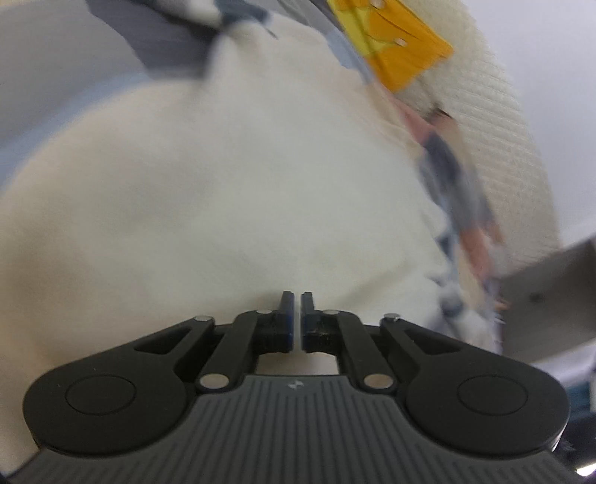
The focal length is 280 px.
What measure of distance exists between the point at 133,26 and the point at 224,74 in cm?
10.7

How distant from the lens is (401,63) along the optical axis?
771 mm

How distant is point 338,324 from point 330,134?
27.4cm

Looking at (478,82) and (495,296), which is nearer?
(478,82)

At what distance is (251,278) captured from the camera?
16.5 centimetres

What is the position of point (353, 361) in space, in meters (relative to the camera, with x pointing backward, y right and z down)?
(-0.068, 0.015, 0.034)

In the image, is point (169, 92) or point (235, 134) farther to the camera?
point (235, 134)

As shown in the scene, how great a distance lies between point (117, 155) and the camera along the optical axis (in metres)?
0.13

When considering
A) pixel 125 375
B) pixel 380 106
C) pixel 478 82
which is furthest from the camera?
pixel 478 82

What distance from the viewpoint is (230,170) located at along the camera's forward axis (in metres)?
0.18

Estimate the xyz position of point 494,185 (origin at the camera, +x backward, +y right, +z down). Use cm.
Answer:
(-101.5, 88.2, -20.6)

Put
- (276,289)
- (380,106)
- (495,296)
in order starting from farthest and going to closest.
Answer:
(495,296) → (380,106) → (276,289)

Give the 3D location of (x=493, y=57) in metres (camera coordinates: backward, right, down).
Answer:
(-0.730, 0.775, -0.691)

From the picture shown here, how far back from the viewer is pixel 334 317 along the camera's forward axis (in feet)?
0.34

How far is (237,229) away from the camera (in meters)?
0.17

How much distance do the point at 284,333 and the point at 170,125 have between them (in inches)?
5.60

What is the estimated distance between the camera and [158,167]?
0.14m

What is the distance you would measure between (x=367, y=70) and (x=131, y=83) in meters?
0.64

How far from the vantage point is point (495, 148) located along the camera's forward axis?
931 millimetres

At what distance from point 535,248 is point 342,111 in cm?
142.4

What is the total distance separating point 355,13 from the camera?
0.69 metres

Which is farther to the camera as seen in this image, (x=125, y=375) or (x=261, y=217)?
(x=261, y=217)

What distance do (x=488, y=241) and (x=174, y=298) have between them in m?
1.08
